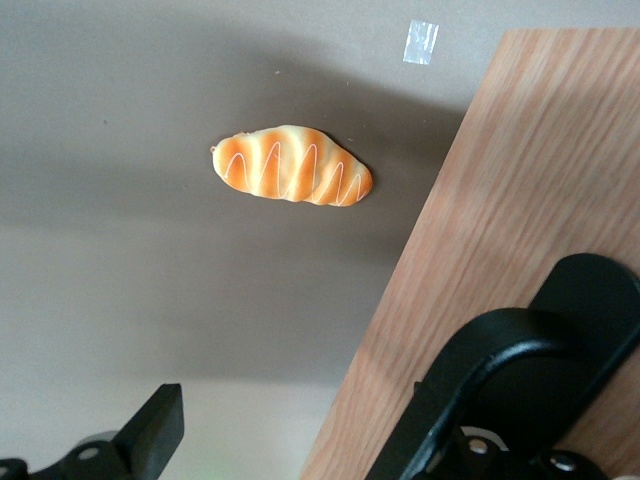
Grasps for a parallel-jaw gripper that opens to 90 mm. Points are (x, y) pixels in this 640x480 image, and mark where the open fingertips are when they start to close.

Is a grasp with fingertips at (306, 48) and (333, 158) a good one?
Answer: No

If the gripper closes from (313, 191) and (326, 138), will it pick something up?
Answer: No

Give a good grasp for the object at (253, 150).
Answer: [[288, 204], [308, 112]]

